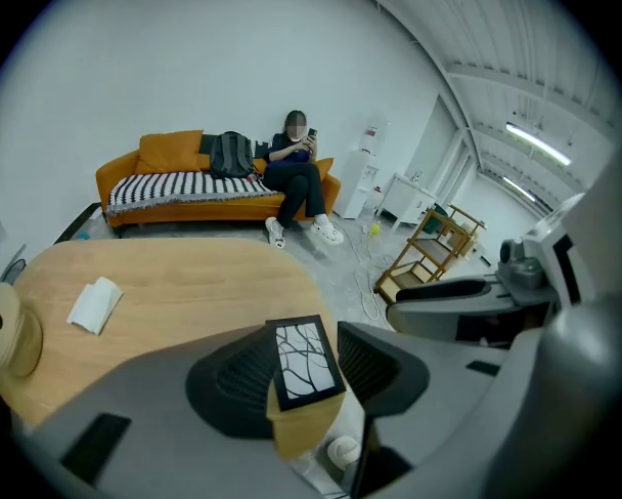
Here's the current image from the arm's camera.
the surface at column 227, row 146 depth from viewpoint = 99.4 cm.
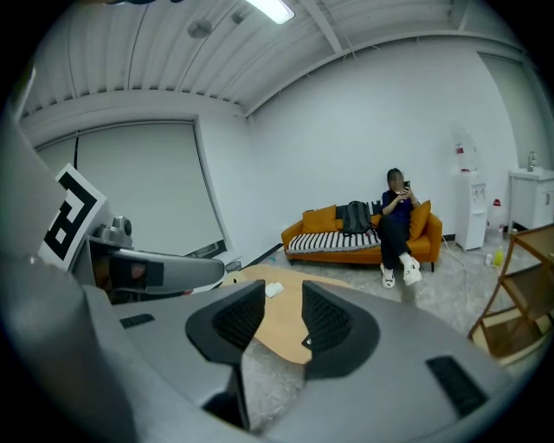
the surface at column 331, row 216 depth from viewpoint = 166.0 cm.
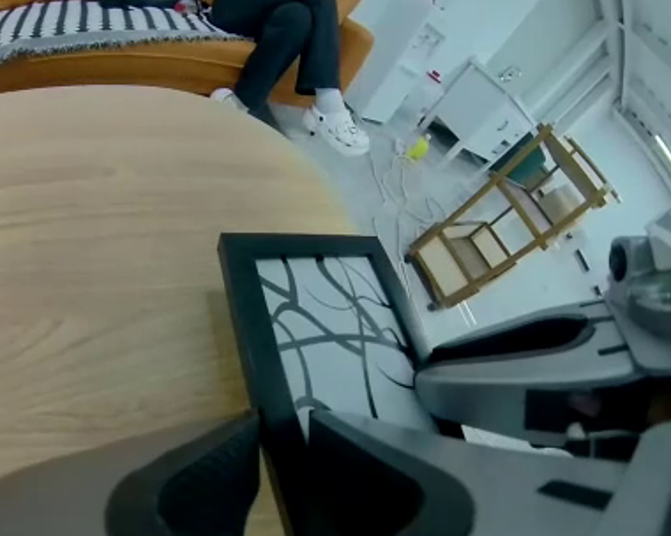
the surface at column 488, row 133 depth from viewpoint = 220.8 cm.
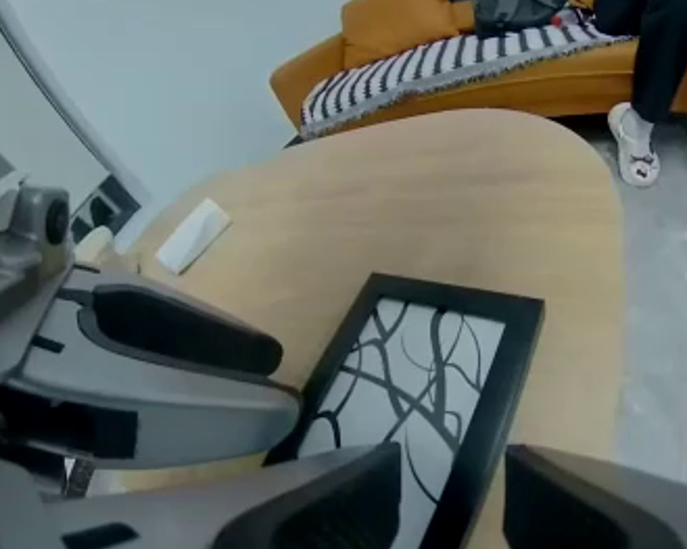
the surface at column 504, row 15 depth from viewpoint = 77.5 cm.
